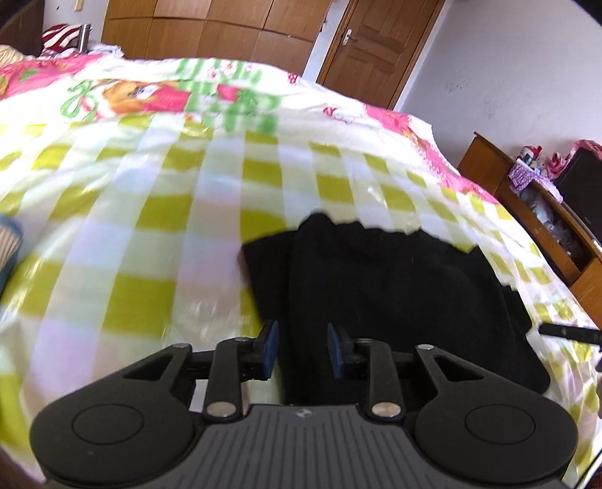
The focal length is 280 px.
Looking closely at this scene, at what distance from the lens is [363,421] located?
56mm

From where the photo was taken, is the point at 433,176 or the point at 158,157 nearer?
the point at 158,157

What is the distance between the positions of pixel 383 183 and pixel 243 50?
1.847 m

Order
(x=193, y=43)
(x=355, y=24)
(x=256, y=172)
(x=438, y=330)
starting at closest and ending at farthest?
(x=438, y=330)
(x=256, y=172)
(x=193, y=43)
(x=355, y=24)

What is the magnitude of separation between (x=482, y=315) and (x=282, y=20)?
2.111 meters

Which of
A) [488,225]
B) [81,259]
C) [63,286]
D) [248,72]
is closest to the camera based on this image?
[63,286]

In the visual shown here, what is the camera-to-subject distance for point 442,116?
2013 mm

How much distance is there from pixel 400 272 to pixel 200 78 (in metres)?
0.765

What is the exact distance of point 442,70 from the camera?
1.943 meters

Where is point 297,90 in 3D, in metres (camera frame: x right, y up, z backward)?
(-0.020, 0.537, -0.761)

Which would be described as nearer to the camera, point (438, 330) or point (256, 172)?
point (438, 330)

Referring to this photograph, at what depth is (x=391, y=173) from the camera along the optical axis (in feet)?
1.590

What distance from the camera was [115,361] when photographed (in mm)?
147

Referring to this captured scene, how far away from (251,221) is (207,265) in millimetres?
81

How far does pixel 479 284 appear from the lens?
0.318 m

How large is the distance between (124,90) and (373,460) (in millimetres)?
620

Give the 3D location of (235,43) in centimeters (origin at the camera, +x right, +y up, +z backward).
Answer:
(-47.8, 153.4, -148.6)

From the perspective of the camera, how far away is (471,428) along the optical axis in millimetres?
47

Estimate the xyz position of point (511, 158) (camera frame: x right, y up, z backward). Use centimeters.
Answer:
(100.9, 50.3, -102.2)

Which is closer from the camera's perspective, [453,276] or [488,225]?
[453,276]

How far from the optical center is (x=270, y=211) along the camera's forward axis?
0.316 metres

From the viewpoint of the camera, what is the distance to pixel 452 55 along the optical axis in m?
1.789

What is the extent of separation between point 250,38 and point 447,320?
82.77 inches
